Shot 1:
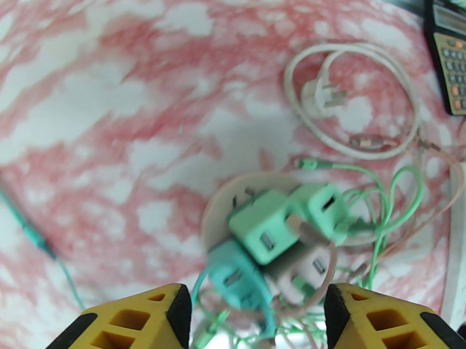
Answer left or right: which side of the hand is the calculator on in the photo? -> right
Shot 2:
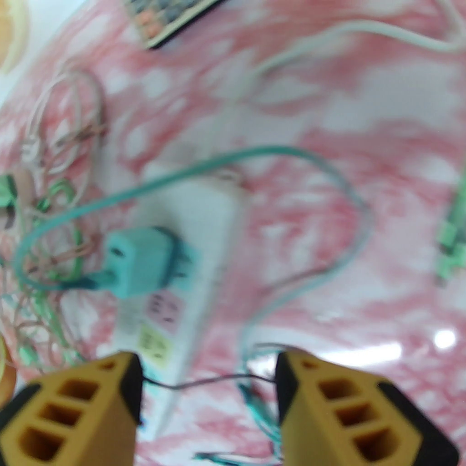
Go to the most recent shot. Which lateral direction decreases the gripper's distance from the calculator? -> left
